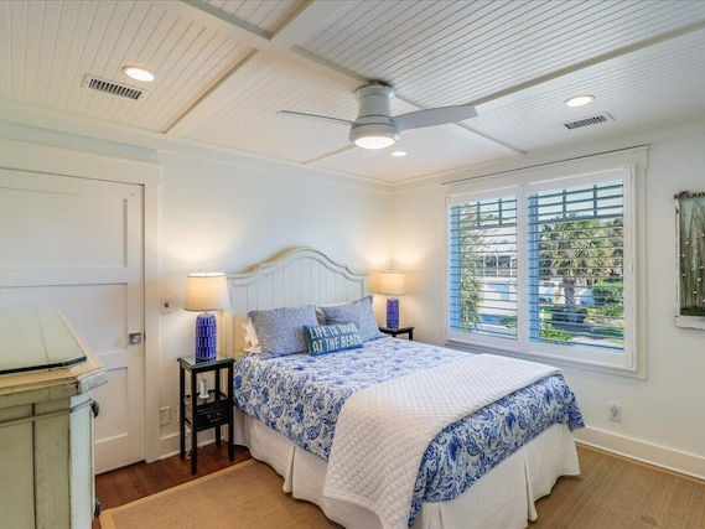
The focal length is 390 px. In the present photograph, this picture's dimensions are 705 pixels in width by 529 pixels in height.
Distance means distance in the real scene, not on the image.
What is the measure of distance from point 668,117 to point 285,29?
8.88 feet

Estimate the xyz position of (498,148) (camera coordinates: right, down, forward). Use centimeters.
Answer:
(126, -100, 337)

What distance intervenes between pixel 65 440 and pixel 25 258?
255 cm

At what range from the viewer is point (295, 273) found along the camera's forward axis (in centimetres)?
384

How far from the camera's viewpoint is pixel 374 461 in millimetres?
1893

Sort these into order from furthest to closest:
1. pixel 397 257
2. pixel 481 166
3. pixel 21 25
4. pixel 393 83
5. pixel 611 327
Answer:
pixel 397 257 > pixel 481 166 > pixel 611 327 > pixel 393 83 > pixel 21 25

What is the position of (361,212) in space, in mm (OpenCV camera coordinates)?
(102, -606, 4566)

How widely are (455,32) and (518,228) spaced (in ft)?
7.69

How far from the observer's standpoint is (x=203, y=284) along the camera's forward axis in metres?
2.97

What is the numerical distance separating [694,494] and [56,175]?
15.4 feet

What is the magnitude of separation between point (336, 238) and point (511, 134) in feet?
6.68

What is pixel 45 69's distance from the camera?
205 centimetres

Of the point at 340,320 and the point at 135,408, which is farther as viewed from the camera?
the point at 340,320

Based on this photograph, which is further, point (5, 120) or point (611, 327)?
point (611, 327)

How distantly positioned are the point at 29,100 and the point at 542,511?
4004 millimetres

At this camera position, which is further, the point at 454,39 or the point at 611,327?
the point at 611,327

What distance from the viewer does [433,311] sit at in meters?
4.40

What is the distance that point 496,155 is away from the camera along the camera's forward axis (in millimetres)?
3614

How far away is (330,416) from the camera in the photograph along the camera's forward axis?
2238 millimetres

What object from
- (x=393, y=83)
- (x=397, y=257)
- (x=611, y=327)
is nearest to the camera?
(x=393, y=83)

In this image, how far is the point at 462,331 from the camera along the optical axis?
4147 millimetres

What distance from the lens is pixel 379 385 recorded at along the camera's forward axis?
7.71 feet

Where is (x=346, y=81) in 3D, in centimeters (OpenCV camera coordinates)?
(-3, -99, 213)
